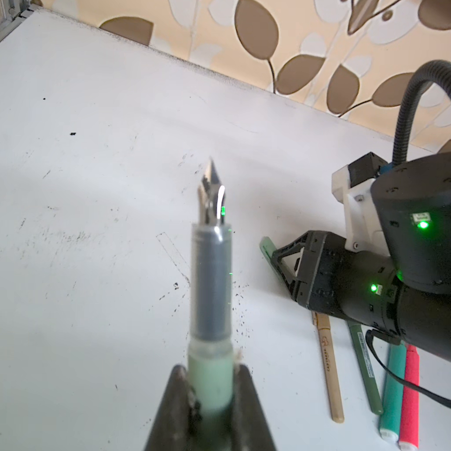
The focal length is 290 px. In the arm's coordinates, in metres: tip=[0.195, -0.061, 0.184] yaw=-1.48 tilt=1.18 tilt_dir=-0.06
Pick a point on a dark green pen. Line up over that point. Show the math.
Dark green pen: at (371, 385)
Spot straight below the gripper: (132, 432)
Offset right in the picture ≈ 0.231 m
Offset up in the picture ≈ 0.042 m
Picture right, in the arm's axes = (cos(yaw), sin(yaw)) = (cos(-1.48), sin(-1.48)) = (0.091, -0.996)
Picture up, in the arm's axes = (-sin(yaw), cos(yaw)) = (0.996, 0.091)
Move = offset right × picture right + offset up × picture up = 0.231 × (0.091, -0.996) + 0.042 × (0.996, 0.091) = (0.063, -0.226) m
Target = tip + move = (0.195, -0.061) + (0.063, -0.226) = (0.258, -0.287) m
Distance to move = √(0.063² + (-0.226)²) = 0.235 m
Lined up before the move (within 0.02 m)? 0.235 ≥ 0.02, so no
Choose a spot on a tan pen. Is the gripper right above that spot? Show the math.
Tan pen: at (330, 383)
Spot straight below the gripper: (132, 432)
Offset right in the picture ≈ 0.184 m
Offset up in the picture ≈ 0.042 m
Picture right, in the arm's axes = (cos(yaw), sin(yaw)) = (cos(-1.48), sin(-1.48)) = (0.091, -0.996)
Picture up, in the arm's axes = (-sin(yaw), cos(yaw)) = (0.996, 0.091)
Move = offset right × picture right + offset up × picture up = 0.184 × (0.091, -0.996) + 0.042 × (0.996, 0.091) = (0.059, -0.179) m
Target = tip + move = (0.195, -0.061) + (0.059, -0.179) = (0.254, -0.240) m
Distance to move = √(0.059² + (-0.179)²) = 0.188 m
Lined up (within 0.02 m)? 0.188 ≥ 0.02, so no
